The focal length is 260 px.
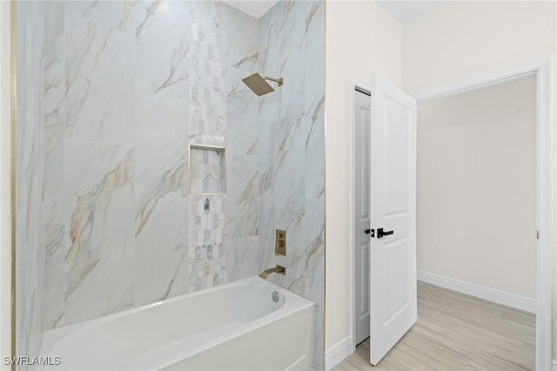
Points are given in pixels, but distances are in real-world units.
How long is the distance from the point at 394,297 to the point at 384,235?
0.57m

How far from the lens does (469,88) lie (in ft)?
7.04

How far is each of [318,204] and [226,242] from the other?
2.98ft

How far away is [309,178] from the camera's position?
6.46 ft

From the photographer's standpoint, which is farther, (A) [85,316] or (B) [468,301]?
(B) [468,301]

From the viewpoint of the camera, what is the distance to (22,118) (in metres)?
0.83

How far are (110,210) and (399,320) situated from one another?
2.31 m

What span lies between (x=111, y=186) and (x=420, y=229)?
3.57m

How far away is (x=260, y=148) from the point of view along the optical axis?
2457 mm

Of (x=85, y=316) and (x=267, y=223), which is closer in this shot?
(x=85, y=316)

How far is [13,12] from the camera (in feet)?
2.27

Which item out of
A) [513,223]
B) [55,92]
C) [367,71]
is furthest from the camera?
[513,223]

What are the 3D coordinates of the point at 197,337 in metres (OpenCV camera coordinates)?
(-0.61, 1.13, 1.97)

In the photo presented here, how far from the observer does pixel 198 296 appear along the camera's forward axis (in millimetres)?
2057

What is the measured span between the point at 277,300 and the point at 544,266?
1806 millimetres

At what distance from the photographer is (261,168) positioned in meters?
2.44

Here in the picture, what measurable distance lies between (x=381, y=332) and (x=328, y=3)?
2.36m

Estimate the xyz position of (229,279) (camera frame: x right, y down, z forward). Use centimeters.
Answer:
(-43, 81, 230)

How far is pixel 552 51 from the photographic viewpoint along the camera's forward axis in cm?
173

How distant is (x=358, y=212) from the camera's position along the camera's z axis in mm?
2191

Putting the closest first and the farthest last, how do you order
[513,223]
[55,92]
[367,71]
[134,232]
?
[55,92] → [134,232] → [367,71] → [513,223]

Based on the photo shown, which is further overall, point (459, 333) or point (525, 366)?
point (459, 333)

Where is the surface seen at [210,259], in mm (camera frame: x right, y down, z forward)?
(-563, 606, 2182)
